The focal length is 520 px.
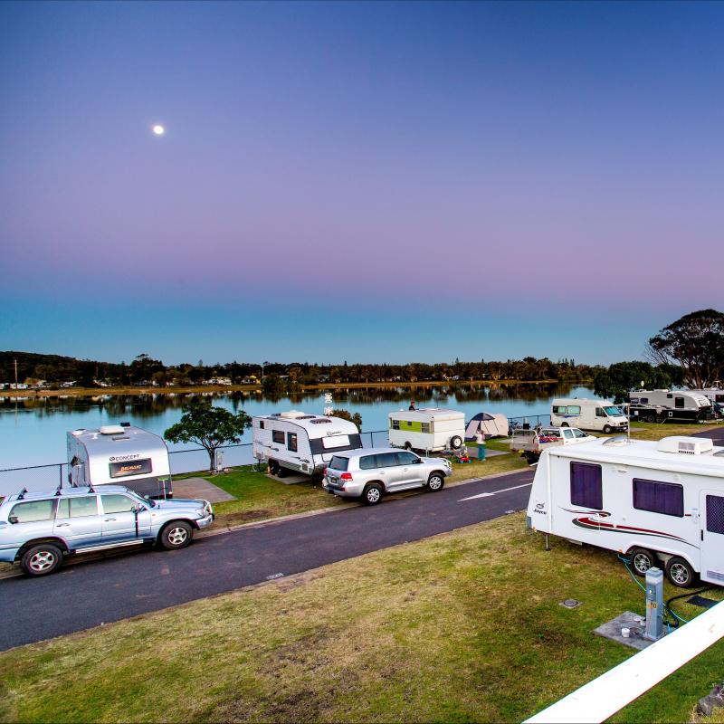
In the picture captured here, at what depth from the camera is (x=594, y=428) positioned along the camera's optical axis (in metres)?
35.2

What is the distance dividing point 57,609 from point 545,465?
10361 mm

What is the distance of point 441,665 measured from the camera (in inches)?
287

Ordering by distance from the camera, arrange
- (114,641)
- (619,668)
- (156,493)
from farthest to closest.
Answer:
(156,493) → (114,641) → (619,668)

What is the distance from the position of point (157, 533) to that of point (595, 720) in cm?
1325

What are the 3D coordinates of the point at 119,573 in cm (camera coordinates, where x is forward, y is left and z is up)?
(1198, 558, -486)

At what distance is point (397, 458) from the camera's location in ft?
61.3

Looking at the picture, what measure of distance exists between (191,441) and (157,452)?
331 inches

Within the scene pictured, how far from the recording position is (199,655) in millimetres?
7887

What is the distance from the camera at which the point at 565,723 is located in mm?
1922

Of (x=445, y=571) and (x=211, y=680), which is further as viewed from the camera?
(x=445, y=571)

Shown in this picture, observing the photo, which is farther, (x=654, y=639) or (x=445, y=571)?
(x=445, y=571)

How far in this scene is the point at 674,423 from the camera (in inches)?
1580

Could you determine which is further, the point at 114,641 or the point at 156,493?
the point at 156,493

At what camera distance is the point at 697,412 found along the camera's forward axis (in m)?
39.2

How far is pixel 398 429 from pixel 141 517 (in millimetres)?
16892

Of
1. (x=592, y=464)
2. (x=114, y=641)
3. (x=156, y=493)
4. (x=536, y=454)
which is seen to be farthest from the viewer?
(x=536, y=454)

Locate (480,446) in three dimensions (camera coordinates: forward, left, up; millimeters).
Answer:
(25469, -5771, -4135)

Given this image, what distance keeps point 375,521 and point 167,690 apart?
29.8 ft

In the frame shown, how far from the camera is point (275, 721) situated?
621cm

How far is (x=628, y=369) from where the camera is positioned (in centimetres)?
6191

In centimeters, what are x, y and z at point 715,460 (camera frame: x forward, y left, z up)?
(963, -653, -181)

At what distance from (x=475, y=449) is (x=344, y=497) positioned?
11.9 meters
